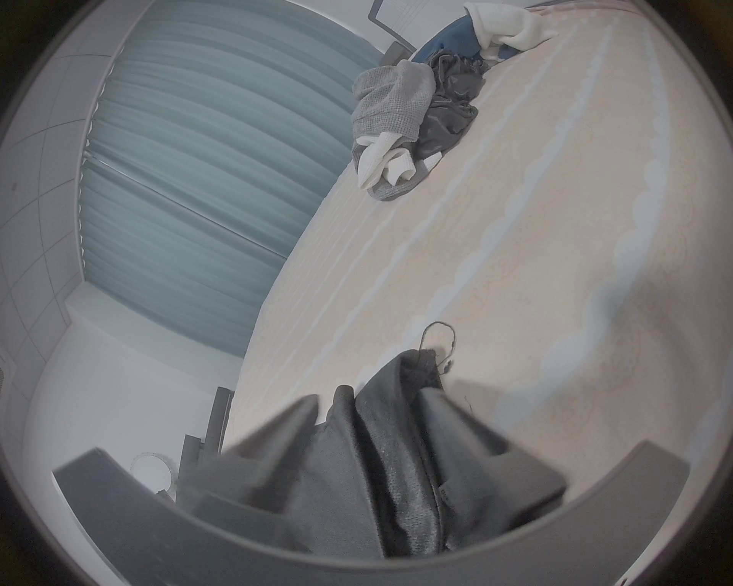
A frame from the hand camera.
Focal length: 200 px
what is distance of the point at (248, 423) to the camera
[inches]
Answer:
Approx. 17.0 in
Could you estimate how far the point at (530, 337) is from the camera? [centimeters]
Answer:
Approx. 7.5 cm
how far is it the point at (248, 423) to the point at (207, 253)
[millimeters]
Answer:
Approx. 1589 mm
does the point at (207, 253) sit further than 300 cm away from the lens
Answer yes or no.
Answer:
No
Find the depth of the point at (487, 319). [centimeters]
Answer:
Approx. 9.7 cm
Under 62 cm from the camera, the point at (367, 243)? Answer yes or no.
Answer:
Yes
